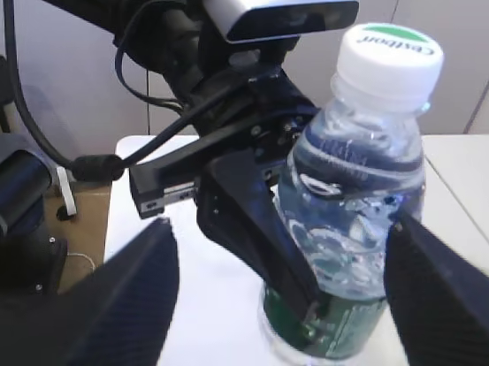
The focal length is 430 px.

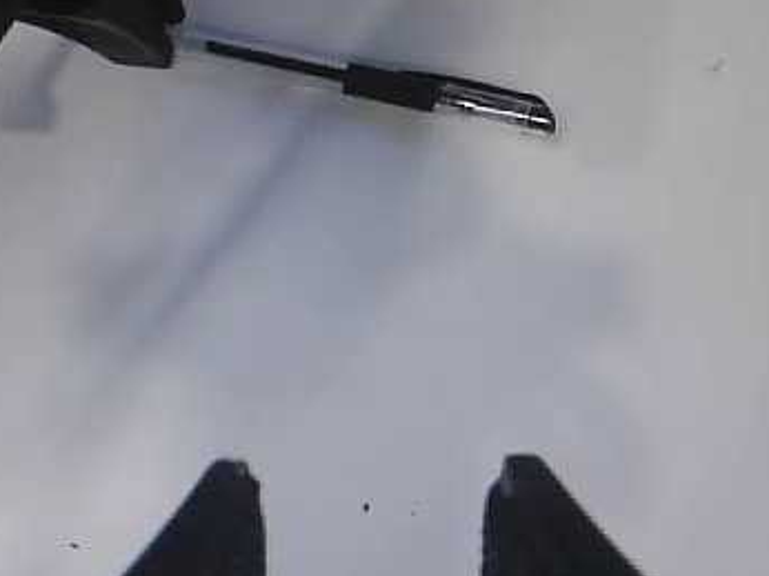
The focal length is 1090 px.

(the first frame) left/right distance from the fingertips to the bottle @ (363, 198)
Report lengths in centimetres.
3.7 cm to the right.

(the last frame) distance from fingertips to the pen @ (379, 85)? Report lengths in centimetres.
23.9 cm.

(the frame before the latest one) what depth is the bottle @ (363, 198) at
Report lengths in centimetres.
18.9 cm.

